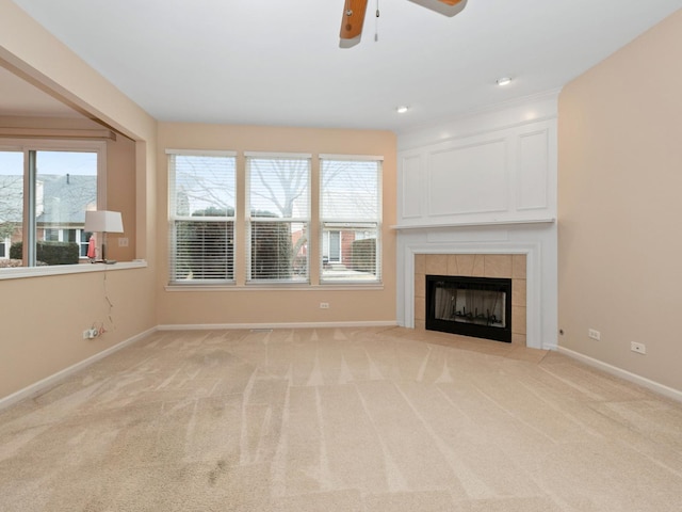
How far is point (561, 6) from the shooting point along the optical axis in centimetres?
249

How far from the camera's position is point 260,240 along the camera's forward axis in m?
4.96

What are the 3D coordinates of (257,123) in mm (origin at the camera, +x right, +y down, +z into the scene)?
(-1200, -1903, 4777)

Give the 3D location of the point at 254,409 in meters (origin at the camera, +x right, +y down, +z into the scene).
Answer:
(-0.62, 1.10, 2.38)

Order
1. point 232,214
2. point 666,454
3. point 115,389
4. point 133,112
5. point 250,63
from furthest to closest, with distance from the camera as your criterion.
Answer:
point 232,214 > point 133,112 > point 250,63 > point 115,389 > point 666,454

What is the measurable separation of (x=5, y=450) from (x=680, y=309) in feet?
15.0

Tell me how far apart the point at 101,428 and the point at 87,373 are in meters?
1.29

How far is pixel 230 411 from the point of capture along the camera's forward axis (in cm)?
235

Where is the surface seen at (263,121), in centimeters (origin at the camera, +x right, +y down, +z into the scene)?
(-109, -190, 469)

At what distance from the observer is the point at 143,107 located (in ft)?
14.0

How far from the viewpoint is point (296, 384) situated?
2840 mm

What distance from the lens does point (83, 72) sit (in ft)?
10.4

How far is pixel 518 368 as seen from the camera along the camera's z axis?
326cm

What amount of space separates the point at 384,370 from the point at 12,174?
5.50 m

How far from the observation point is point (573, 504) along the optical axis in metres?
1.48

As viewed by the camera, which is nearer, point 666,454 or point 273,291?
point 666,454

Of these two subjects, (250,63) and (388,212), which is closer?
(250,63)

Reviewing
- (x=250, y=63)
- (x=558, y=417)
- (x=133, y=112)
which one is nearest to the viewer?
(x=558, y=417)

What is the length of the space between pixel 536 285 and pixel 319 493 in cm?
355

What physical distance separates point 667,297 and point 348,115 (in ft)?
12.5

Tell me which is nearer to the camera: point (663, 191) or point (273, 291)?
point (663, 191)

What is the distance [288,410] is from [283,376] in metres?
0.68

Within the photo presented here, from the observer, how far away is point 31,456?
72.4 inches
